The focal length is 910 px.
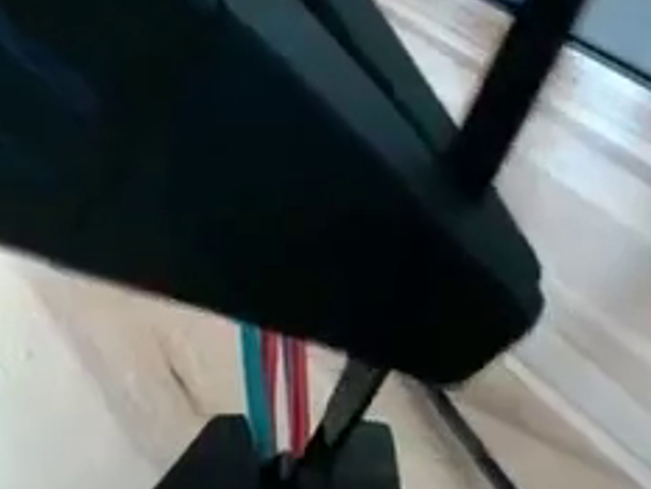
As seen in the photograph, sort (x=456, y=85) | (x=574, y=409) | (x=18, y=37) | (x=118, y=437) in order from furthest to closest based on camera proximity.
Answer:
(x=456, y=85)
(x=574, y=409)
(x=118, y=437)
(x=18, y=37)

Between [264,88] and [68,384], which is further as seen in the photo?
[68,384]

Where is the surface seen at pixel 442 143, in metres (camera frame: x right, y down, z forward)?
(0.010, -0.009, 0.082)

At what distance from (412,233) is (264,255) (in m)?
0.012

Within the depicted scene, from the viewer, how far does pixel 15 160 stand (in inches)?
2.68

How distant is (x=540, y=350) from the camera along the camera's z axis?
0.795 feet

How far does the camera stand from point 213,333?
0.219m

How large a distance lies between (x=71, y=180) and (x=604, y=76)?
1.237ft

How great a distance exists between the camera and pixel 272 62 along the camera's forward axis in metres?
0.067

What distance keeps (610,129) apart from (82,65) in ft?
1.083

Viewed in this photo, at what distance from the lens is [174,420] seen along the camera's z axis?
0.192 metres

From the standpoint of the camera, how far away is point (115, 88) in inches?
2.58

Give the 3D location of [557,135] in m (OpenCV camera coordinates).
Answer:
(0.083, -0.040, 0.355)

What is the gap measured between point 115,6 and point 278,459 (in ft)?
0.162

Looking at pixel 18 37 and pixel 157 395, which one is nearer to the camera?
pixel 18 37

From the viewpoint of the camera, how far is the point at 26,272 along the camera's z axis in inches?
8.76

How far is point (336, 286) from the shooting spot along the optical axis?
0.075 meters

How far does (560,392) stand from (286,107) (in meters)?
0.179

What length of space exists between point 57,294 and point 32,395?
36 millimetres

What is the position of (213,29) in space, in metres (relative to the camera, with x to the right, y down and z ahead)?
(-0.008, -0.015, 0.065)

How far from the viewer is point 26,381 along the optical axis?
7.54 inches

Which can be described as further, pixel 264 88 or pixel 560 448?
pixel 560 448

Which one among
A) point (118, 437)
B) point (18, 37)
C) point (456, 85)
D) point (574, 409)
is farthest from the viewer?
point (456, 85)
